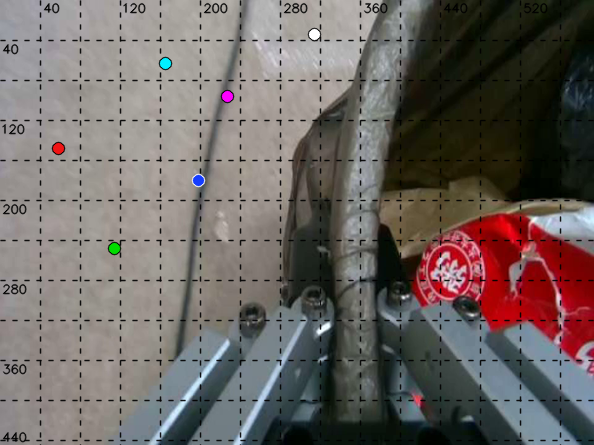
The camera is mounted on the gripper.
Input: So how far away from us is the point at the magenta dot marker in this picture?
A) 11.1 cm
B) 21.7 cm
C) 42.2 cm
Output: C
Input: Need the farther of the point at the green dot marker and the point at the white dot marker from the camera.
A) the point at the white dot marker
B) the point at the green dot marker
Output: A
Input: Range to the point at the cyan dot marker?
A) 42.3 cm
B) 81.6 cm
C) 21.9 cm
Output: A
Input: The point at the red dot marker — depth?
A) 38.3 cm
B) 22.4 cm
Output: A
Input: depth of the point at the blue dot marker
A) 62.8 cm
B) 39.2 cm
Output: B
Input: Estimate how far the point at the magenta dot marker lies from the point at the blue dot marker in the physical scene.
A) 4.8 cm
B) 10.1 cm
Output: B
